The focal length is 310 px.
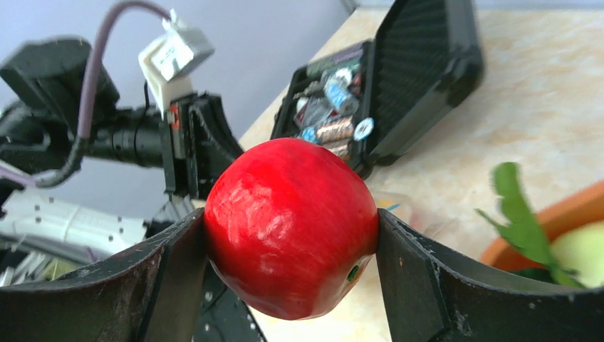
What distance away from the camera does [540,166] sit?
0.39 meters

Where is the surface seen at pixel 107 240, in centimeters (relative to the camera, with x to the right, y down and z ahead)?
(-31.5, 10.9, 49.5)

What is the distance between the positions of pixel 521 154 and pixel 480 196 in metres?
0.08

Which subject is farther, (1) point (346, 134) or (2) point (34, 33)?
(2) point (34, 33)

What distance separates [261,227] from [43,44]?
278 millimetres

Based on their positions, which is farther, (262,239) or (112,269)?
(262,239)

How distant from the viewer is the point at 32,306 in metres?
0.05

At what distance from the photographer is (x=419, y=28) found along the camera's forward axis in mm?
482

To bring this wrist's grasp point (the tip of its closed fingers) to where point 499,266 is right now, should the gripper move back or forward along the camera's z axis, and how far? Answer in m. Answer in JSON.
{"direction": "forward", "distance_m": 0.063}

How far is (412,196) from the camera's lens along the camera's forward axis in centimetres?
46.3

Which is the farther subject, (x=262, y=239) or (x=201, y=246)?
(x=201, y=246)

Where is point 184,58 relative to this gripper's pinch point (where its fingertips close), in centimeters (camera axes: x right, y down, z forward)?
(-9.0, -11.2, 9.6)

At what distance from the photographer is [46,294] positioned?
0.166 feet

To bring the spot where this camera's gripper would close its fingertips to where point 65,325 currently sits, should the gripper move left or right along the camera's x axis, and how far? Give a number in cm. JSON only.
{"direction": "left", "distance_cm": 3.9}

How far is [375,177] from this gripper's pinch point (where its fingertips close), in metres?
0.39

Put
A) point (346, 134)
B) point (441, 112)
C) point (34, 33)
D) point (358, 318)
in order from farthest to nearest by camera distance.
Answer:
point (34, 33), point (346, 134), point (358, 318), point (441, 112)

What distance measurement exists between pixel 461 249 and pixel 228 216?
362mm

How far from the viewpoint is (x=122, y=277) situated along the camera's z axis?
0.238 ft

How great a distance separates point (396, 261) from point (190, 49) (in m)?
0.22

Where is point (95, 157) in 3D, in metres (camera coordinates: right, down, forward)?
(-0.210, -0.016, 0.310)

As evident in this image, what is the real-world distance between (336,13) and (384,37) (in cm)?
35.3

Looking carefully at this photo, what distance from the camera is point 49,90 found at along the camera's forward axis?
24.0cm

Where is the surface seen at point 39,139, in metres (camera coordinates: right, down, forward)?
(-0.252, -0.032, 0.292)

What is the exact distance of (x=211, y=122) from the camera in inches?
11.35

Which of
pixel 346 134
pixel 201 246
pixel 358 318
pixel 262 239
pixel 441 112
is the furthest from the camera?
pixel 346 134

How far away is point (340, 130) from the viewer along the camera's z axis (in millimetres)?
535

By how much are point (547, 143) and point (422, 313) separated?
420 millimetres
